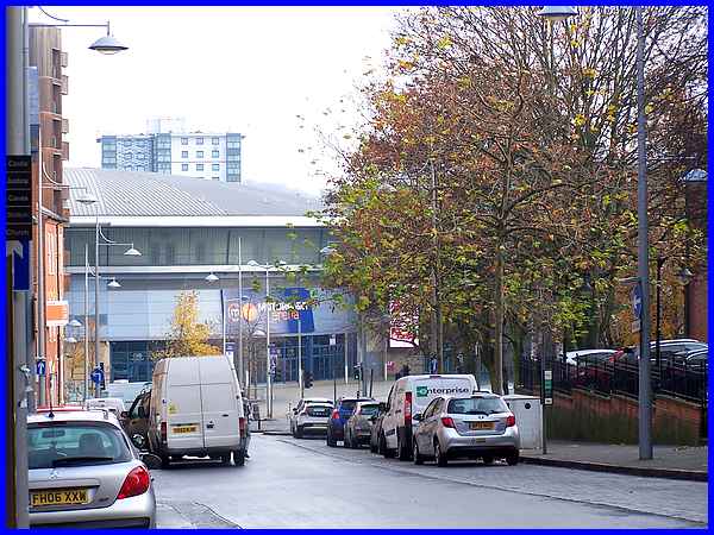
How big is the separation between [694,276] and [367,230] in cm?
1010

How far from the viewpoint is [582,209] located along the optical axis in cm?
3822

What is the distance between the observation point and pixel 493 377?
45.1 m

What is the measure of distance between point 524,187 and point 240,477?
511 inches

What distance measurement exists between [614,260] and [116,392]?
41065mm

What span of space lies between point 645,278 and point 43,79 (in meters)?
54.9

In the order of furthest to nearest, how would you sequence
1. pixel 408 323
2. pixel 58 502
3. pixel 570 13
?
pixel 408 323 > pixel 570 13 > pixel 58 502

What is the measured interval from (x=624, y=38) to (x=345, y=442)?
50.1 ft

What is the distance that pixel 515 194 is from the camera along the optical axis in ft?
127

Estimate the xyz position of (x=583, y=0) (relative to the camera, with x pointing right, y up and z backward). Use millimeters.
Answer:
(3026, 3566, -20031)

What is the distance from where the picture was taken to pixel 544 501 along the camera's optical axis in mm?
19141

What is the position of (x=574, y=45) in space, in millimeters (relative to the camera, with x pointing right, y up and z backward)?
(5558, 5680, -38406)

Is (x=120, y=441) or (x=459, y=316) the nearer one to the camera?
(x=120, y=441)

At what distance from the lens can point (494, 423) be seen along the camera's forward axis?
29.5 metres

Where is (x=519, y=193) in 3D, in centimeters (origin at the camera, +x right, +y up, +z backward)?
(416, 191, -3847)

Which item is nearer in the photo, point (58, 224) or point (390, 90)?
point (390, 90)

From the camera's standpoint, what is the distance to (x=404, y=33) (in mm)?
40219

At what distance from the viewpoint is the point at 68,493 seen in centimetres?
1345

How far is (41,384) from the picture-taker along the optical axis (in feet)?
158

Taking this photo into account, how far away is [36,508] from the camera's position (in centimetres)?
1345

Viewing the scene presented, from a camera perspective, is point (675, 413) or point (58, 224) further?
point (58, 224)

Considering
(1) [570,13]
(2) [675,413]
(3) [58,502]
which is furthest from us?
(2) [675,413]

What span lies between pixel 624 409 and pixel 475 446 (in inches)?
362
